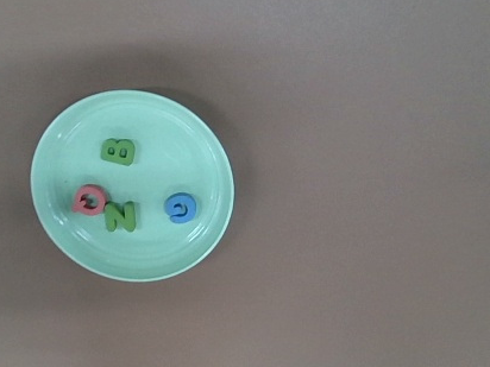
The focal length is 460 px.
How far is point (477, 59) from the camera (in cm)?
40.9
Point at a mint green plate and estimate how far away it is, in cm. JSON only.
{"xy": [180, 158], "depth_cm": 45.3}
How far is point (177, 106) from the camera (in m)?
0.410
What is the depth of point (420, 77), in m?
0.417
